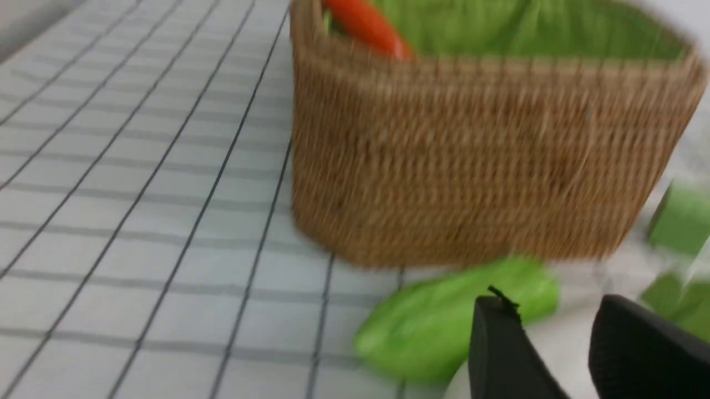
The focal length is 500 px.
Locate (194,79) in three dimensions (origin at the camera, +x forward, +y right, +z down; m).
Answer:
(0.549, -0.177, -0.138)

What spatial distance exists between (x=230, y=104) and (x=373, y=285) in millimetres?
277

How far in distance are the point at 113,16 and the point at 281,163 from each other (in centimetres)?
40.2

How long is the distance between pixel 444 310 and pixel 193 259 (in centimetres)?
16.7

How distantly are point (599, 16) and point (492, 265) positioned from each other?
211mm

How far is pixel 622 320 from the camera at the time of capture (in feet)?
0.35

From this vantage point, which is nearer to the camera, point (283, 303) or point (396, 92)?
point (396, 92)

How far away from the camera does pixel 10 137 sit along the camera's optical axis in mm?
406

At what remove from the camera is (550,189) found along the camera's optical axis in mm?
302

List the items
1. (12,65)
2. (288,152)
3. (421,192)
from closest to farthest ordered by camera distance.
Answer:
(421,192) → (288,152) → (12,65)

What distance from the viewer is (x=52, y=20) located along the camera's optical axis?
629mm

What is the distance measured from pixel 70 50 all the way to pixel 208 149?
25.7 cm

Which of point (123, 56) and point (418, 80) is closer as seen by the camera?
point (418, 80)

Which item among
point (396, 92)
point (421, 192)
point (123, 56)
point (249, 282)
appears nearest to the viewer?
point (396, 92)

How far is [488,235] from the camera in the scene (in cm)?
31.3

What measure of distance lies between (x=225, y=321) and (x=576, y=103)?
231 mm

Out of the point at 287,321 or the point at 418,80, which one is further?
the point at 287,321

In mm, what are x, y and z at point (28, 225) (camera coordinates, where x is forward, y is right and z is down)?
(328, -214, 13)

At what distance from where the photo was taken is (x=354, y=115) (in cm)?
25.9

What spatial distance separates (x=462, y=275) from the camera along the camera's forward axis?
295mm

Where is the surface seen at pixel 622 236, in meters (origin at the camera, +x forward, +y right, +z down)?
(0.339, 0.179, 0.021)

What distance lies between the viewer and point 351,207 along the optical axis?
286 mm

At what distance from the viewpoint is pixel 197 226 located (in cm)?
35.6
